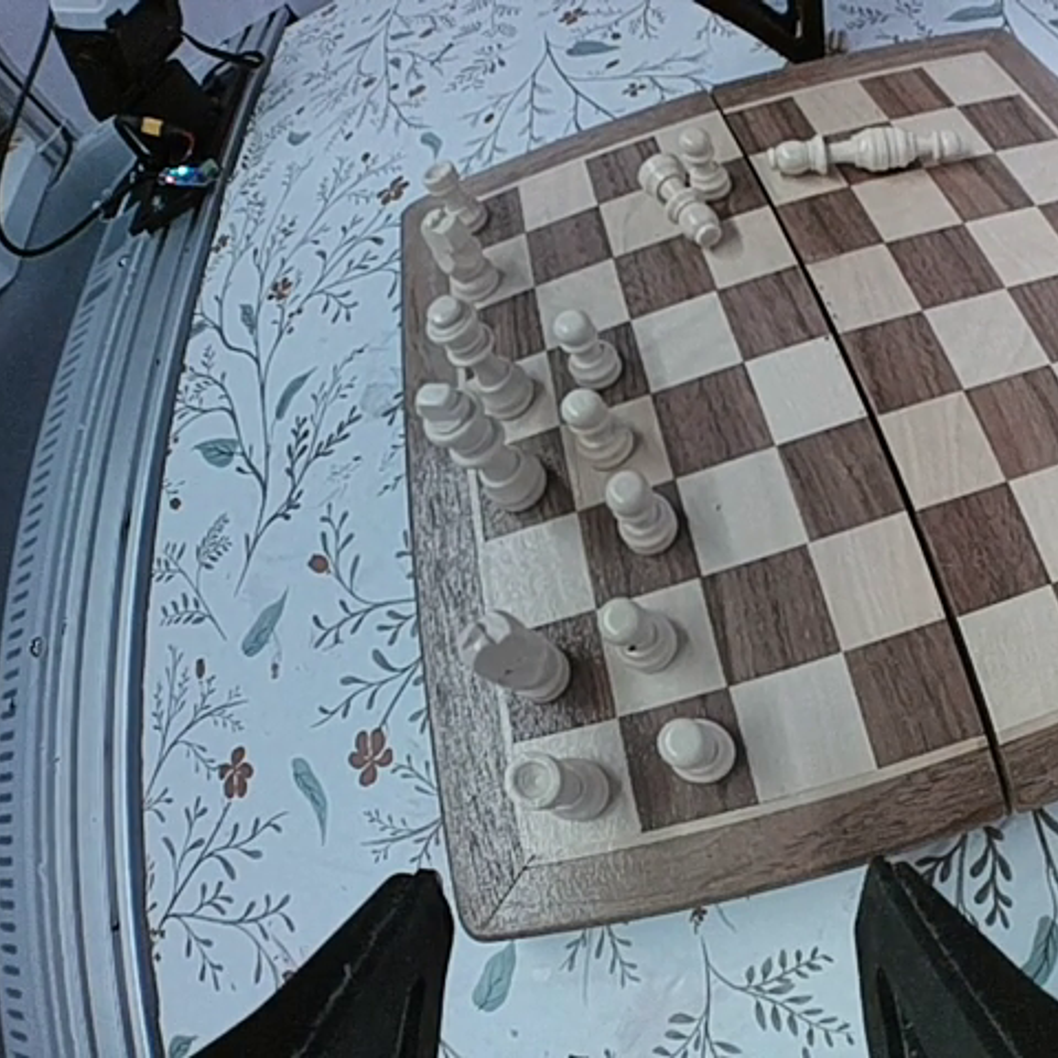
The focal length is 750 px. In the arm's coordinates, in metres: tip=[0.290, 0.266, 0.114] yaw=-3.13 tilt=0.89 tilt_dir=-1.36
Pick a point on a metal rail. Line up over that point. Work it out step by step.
Metal rail: pixel (82, 549)
Spot straight below the gripper: (727, 877)
Error right in the picture ≈ -0.319 m
Error up in the picture ≈ 0.133 m
Picture right, in the arm's axes = (cos(yaw), sin(yaw)) = (cos(-3.13), sin(-3.13)) = (-1.000, -0.012)
Picture up, in the arm's axes = (-sin(yaw), cos(yaw)) = (0.012, -1.000)
Move = error right × picture right + error up × picture up = -0.319 × (-1.000, -0.012) + 0.133 × (0.012, -1.000) = (0.321, -0.129) m
Goal = tip + move = (0.290, 0.266) + (0.321, -0.129) = (0.611, 0.137) m
Length of the move = √(0.321² + (-0.129)²) = 0.346 m
Lined up to begin with (within 0.02 m)? 0.346 ≥ 0.02, so no
